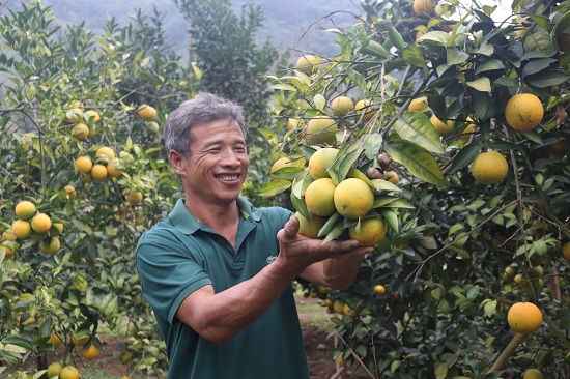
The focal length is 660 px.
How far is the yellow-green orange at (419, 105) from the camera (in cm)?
206.6
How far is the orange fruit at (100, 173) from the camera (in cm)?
348.9
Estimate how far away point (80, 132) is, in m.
3.568
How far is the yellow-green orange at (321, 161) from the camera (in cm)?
136.1
